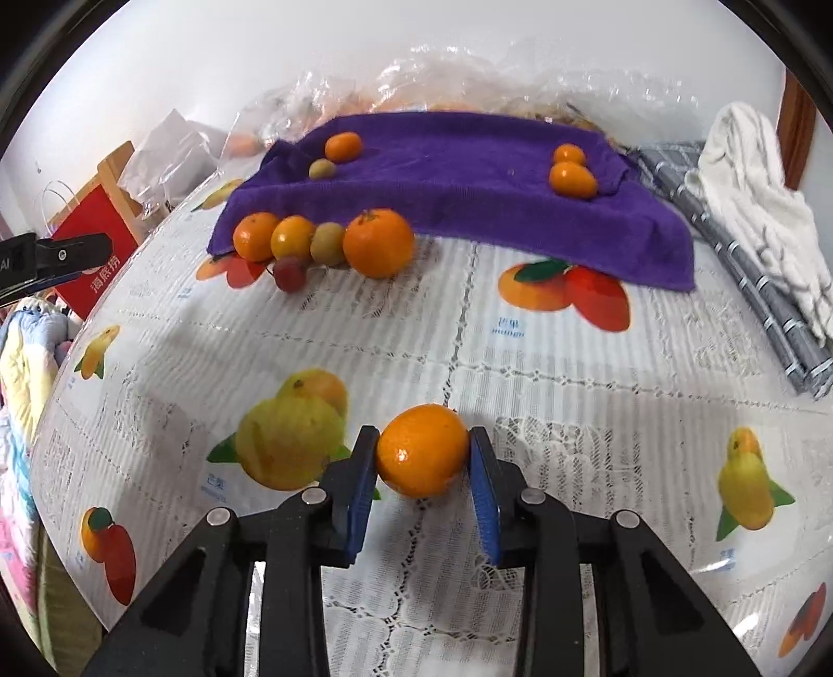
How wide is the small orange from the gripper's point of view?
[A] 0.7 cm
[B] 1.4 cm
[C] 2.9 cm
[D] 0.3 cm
[C]
